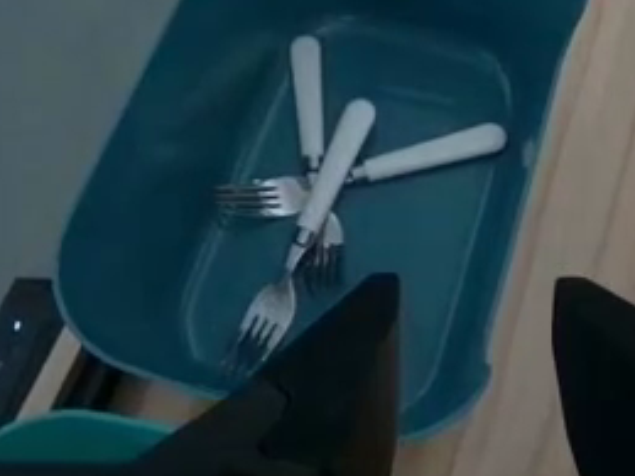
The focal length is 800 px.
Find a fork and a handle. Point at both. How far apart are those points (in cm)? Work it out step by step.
Fork: at (270, 312), depth ~ 42.7 cm
Handle: at (476, 141), depth ~ 46.6 cm
Gap in the image plane ~ 14.7 cm
Depth gap = 46.6 - 42.7 = 3.9 cm
Total distance = sqrt(gap in the image plane**2 + depth gap**2) = sqrt(14.7**2 + 3.9**2) = 15.2 cm
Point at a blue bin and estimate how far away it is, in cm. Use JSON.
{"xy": [440, 18], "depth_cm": 49.4}
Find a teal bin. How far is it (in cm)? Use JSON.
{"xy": [74, 435], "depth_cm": 30.3}
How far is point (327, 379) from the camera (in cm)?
7.3
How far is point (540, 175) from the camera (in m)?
0.471
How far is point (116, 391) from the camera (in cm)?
41.4
